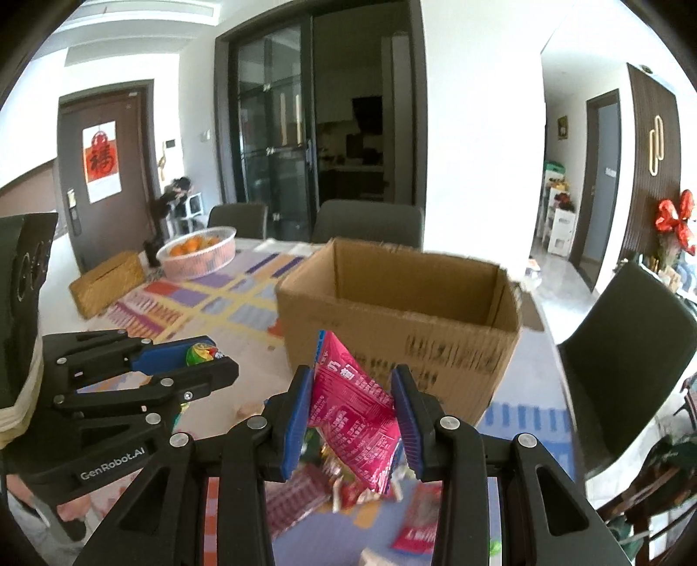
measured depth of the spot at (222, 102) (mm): 1446
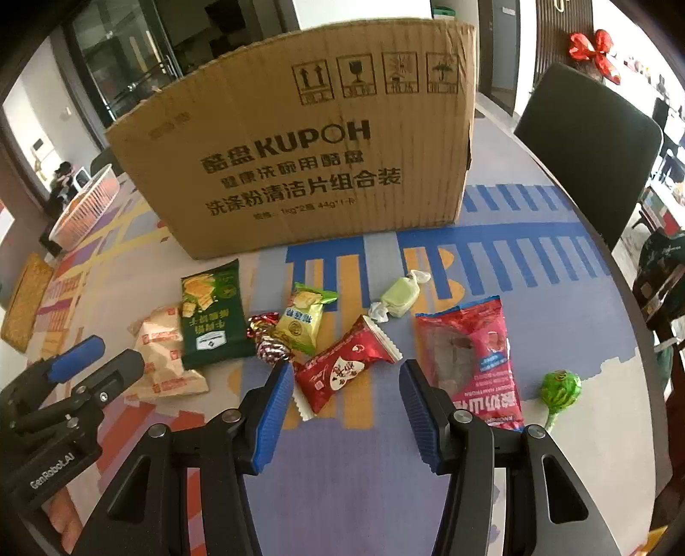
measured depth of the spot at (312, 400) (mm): 131
